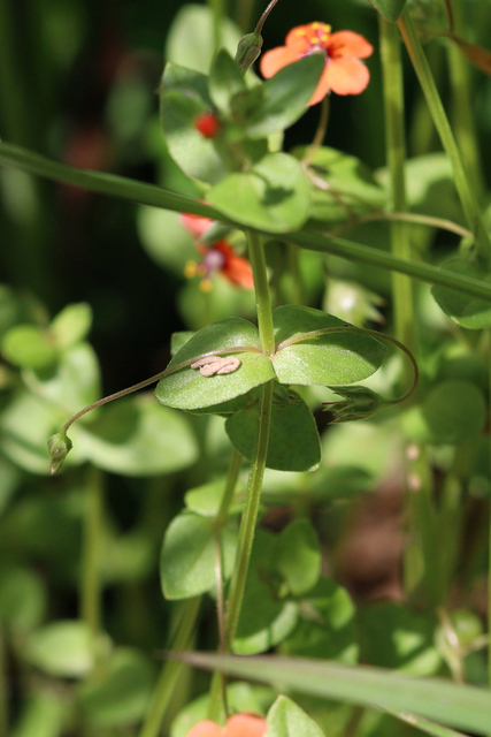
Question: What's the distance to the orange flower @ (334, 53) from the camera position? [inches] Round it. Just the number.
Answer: 5

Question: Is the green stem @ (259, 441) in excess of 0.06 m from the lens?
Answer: yes

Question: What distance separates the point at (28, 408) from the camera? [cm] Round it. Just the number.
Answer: 19

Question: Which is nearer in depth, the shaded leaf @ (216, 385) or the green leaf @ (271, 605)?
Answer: shaded leaf

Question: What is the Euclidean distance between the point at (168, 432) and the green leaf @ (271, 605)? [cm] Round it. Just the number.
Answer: 4

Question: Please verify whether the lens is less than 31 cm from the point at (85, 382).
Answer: yes

